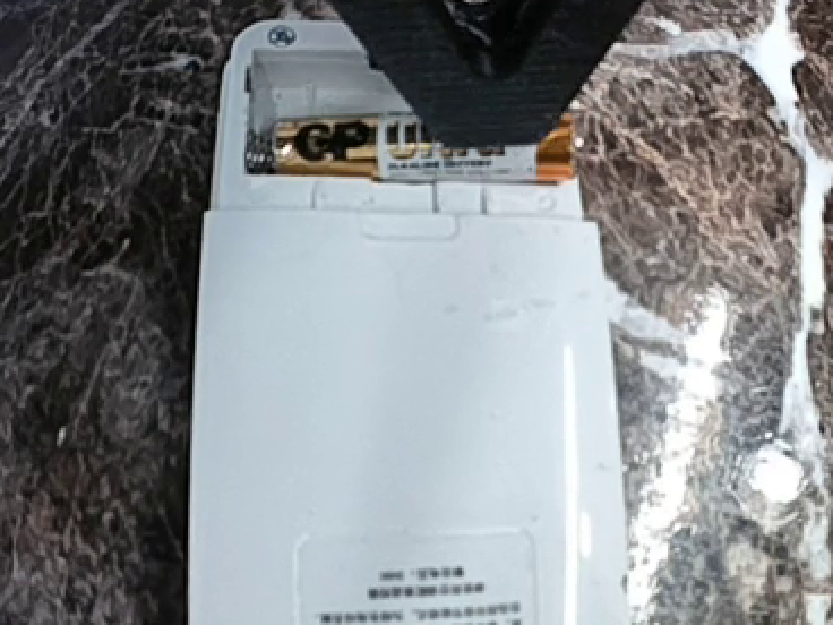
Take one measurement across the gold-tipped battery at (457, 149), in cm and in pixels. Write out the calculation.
True span ≈ 4.3 cm
Opposite edges: (272, 151), (573, 148)
Apparent span = √((573 − 272)² + (151 − 148)²) = 301 px
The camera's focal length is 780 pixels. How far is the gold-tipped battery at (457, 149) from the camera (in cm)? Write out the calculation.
Depth = focal length × true span ÷ apparent span = 780 × 4.3 ÷ 301 = 11.1 cm
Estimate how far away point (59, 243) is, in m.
0.114
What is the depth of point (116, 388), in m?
0.109
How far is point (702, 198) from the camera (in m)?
0.126
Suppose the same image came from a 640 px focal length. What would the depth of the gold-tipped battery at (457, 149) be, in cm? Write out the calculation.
Depth = focal length × true span ÷ apparent span = 640 × 4.3 ÷ 301 = 9.1 cm
